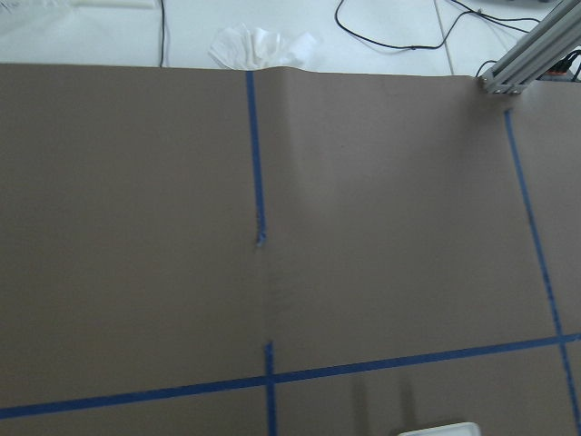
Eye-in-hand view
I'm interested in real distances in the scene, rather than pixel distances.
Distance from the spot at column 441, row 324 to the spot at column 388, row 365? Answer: about 9.1 cm
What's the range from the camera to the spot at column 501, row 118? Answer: about 65.6 cm
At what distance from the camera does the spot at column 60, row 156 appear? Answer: about 49.0 cm
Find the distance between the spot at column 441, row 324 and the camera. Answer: about 53.9 cm
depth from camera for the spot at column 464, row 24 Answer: about 83.8 cm
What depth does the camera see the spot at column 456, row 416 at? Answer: about 51.0 cm
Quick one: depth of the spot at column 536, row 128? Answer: about 66.6 cm
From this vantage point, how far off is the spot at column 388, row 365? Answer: about 50.9 cm
